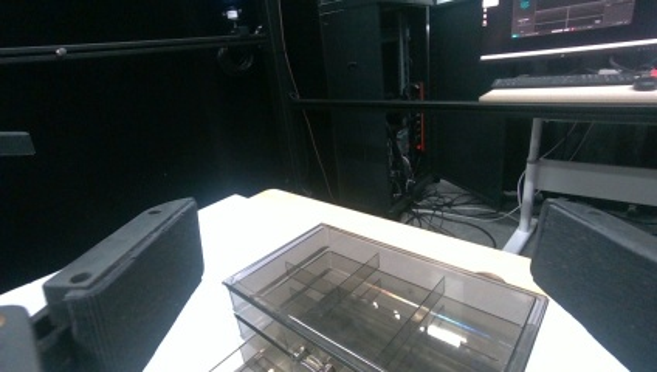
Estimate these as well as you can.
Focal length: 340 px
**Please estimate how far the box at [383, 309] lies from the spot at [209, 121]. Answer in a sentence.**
The distance is about 1.4 m.

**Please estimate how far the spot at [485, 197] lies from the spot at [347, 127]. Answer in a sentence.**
The distance is about 0.9 m.

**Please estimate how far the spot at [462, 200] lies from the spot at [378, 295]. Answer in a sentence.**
The distance is about 2.1 m.

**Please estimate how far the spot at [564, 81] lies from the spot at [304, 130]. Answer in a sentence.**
The distance is about 1.2 m.

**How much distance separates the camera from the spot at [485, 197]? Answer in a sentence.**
I'd estimate 1.9 m.

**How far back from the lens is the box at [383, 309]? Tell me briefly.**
Looks like 0.3 m.

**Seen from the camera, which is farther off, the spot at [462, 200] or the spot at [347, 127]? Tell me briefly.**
Looks like the spot at [462, 200].

